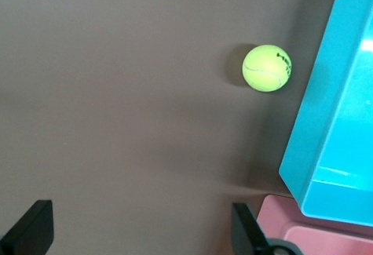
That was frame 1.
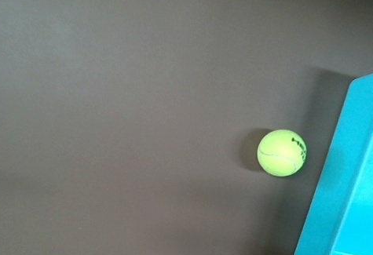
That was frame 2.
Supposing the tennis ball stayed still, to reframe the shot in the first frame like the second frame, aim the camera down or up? up
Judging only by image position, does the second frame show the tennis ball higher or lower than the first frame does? lower
